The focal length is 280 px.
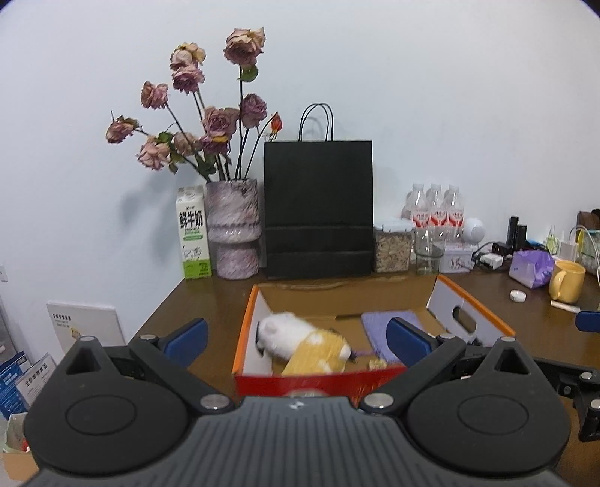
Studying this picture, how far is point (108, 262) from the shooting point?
78.7 cm

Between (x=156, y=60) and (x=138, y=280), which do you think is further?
(x=138, y=280)

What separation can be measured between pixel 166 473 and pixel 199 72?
57.2 cm

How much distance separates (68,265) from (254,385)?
986 mm

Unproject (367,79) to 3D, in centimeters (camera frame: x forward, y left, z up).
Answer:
(65.9, -19.5, 47.7)

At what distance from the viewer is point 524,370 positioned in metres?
0.063

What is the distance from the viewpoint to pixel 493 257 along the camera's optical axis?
679 mm

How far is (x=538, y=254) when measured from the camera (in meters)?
0.536

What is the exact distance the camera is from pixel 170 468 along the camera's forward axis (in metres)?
0.035

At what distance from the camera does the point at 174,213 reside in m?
0.753

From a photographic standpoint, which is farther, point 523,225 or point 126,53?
point 523,225

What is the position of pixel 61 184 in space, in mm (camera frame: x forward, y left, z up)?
(711, 838, 233)

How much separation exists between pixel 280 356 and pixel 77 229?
2.897 feet

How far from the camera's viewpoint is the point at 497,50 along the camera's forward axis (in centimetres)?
59.8

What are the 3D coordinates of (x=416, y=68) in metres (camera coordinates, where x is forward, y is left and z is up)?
(0.644, -0.350, 0.536)

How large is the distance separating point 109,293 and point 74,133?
1.911ft

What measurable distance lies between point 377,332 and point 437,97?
2.286ft

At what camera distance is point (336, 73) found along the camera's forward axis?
0.656m

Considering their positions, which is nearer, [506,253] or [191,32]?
[191,32]

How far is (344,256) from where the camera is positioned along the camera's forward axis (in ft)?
2.194

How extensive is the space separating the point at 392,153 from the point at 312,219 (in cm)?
31.1
